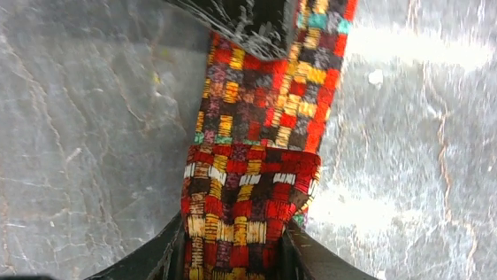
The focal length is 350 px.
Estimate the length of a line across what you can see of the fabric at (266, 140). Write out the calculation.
Physical size ≈ 5.6 cm
Edges: (196, 125), (317, 151)
Size in pixels = √((317 − 196)² + (151 − 125)²) = 124 px
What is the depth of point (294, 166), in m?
0.124
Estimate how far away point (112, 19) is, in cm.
15.9
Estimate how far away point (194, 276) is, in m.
0.109
